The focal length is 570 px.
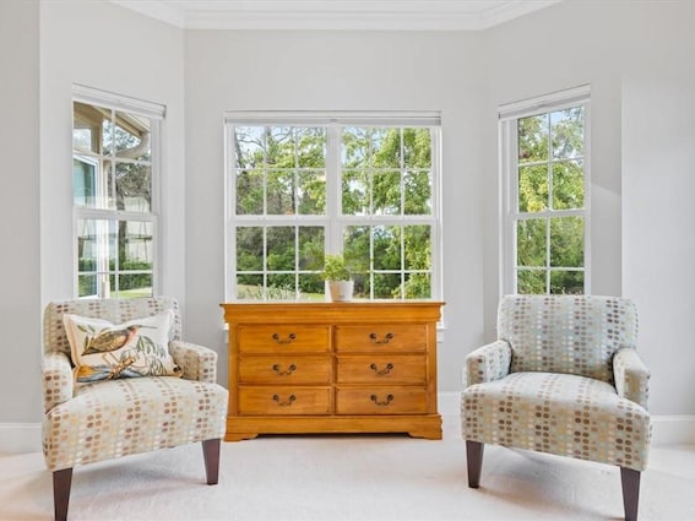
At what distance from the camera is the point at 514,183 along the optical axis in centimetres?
384

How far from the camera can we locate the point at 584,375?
284 centimetres

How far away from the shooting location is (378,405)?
3.32 meters

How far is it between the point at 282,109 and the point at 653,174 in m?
2.29

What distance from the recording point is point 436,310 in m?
3.34

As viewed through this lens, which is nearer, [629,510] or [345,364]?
[629,510]

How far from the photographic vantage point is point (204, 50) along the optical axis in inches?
150

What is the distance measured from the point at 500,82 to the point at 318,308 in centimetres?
194

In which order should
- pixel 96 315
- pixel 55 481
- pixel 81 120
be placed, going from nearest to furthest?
1. pixel 55 481
2. pixel 96 315
3. pixel 81 120

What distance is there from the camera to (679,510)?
236cm

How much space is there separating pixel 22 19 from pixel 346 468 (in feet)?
9.71

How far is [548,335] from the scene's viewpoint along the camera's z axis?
2944 mm

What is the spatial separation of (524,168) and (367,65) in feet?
4.11

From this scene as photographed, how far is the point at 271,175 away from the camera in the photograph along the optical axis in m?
3.93

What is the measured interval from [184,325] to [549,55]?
291 centimetres

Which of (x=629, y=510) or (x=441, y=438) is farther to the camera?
(x=441, y=438)

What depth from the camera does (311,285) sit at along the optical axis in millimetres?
3935

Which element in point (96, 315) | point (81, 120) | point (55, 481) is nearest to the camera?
point (55, 481)

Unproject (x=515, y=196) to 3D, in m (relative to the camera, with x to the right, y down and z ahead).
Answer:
(1.12, -0.43, 3.84)

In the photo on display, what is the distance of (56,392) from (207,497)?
30.4 inches

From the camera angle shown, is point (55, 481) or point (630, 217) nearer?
point (55, 481)

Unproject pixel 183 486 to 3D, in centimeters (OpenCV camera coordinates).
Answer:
(-75, 102, 258)

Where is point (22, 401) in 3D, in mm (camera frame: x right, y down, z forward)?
(-1800, 781, 3135)
